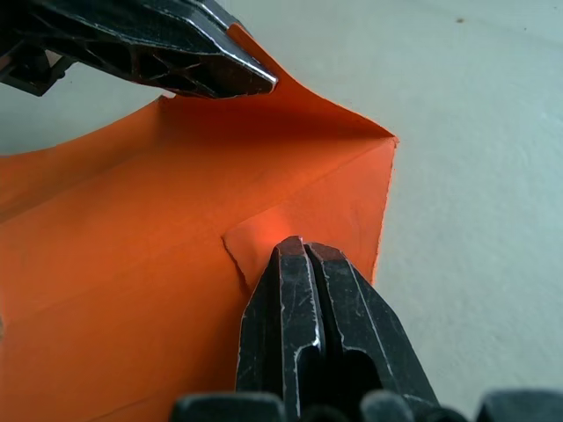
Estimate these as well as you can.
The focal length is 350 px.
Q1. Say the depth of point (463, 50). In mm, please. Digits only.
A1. 148

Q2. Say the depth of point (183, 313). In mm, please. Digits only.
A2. 97

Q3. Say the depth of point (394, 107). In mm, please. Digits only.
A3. 134

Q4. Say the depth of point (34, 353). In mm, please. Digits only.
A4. 97

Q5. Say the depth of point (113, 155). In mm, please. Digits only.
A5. 134

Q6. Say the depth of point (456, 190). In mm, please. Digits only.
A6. 113

